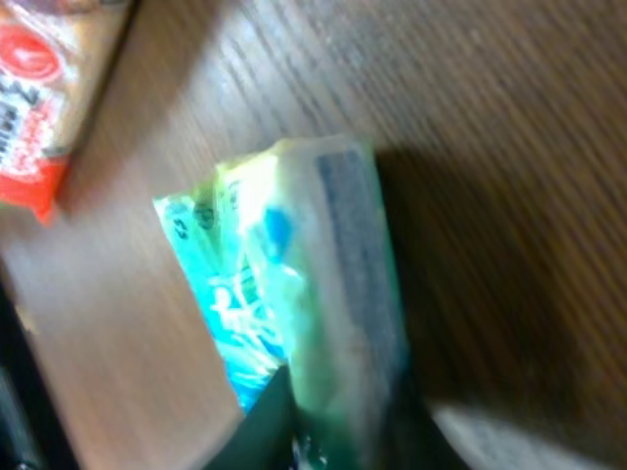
**Distance of the spot at pixel [187, 35] from the lens?**
~0.129 m.

**Check if the spot at pixel [508, 206] is closer to camera than the spot at pixel [154, 84]. Yes or no?**
Yes.

**which one closer to camera, the spot at pixel [72, 269] or the spot at pixel [472, 424]?**
The spot at pixel [472, 424].

